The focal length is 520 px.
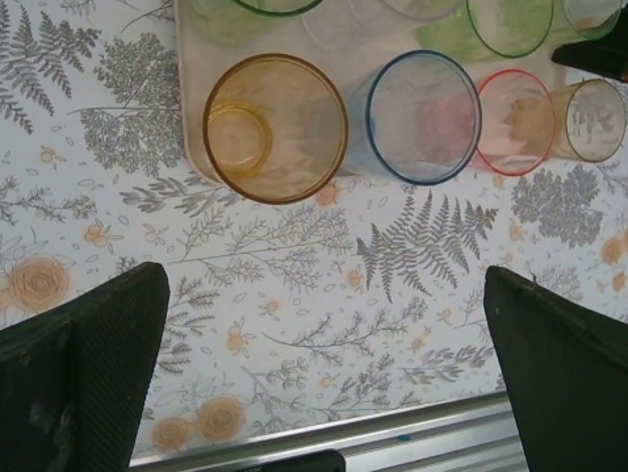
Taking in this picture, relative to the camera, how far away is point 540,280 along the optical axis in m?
0.545

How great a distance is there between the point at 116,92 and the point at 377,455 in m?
0.399

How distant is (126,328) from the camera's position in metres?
0.121

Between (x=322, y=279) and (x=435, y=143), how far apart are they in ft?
0.551

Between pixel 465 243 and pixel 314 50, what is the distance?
23.5 cm

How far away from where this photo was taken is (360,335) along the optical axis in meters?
0.478

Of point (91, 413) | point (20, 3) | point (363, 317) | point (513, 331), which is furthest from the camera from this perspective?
point (363, 317)

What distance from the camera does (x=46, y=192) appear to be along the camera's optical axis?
0.375m

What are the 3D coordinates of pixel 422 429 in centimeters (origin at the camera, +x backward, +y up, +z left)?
(-51.5, -19.0, -10.7)

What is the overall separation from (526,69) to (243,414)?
424mm

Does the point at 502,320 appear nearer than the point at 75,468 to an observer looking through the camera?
No

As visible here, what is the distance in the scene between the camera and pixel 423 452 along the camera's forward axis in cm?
51.9

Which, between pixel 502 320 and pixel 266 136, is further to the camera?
pixel 266 136

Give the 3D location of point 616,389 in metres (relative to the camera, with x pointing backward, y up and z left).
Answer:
(-0.081, -0.024, -0.048)

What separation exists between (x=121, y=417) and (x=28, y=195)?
30.8cm

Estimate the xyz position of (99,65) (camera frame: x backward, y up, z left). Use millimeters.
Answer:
(-375, 127, 159)

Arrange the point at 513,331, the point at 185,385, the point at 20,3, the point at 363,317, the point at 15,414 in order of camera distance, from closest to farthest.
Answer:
1. the point at 15,414
2. the point at 513,331
3. the point at 20,3
4. the point at 185,385
5. the point at 363,317

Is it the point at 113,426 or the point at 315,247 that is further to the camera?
the point at 315,247

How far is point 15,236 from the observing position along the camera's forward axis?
0.371 meters

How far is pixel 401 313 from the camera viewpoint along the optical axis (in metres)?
0.490

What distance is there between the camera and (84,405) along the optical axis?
101mm

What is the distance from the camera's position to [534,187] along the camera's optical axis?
0.528 meters
